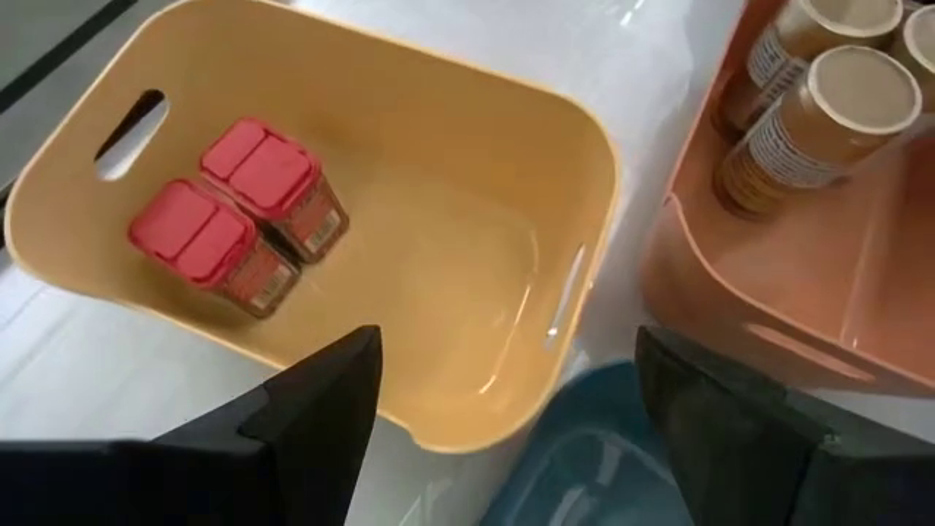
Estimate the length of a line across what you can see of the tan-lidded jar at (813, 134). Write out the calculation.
Physical size ≈ 6.1 cm
Edge pixels: (785, 95), (842, 174)
Size in pixels = √((842 - 785)² + (174 - 95)²) = 97 px
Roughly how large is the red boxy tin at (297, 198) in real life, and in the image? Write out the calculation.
Physical size ≈ 9.7 cm
Edge pixels: (224, 136), (340, 234)
Size in pixels = √((340 - 224)² + (234 - 136)²) = 152 px
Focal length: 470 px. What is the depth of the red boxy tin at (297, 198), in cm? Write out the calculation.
Distance from the camera = focal length × physical size / size in pixels = 470 × 9.7 / 152 = 30.0 cm
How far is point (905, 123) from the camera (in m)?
0.26
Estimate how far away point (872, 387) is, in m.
0.23
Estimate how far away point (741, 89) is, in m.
0.35
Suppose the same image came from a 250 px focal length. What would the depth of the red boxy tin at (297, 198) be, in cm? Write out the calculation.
Distance from the camera = focal length × physical size / size in pixels = 250 × 9.7 / 152 = 16.0 cm
